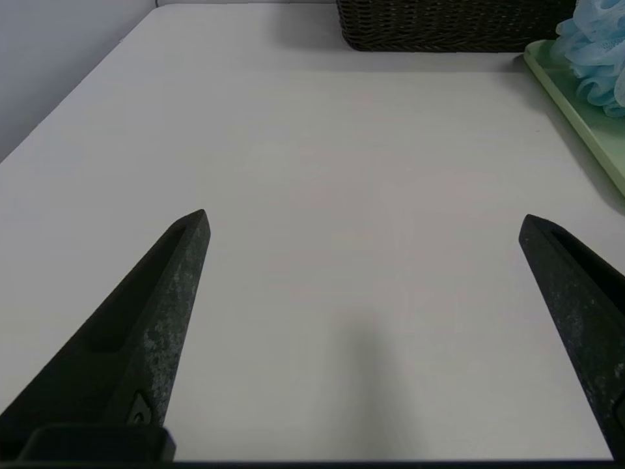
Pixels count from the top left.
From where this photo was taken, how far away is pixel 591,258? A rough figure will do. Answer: Somewhere near 0.10 meters.
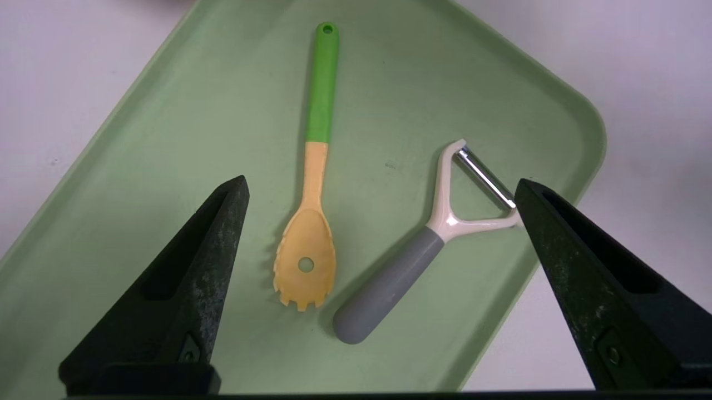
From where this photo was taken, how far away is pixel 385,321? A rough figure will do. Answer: Somewhere near 0.23 meters.
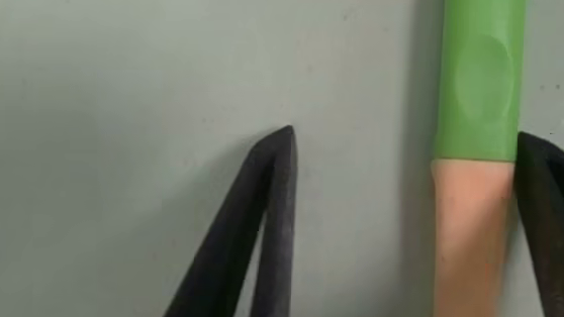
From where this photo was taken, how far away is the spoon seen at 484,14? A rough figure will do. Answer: Somewhere near 0.11 meters.
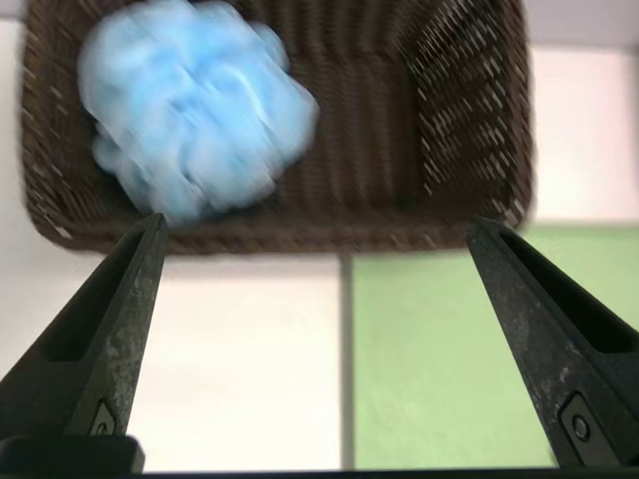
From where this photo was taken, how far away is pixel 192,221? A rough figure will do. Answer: Somewhere near 0.25 meters.
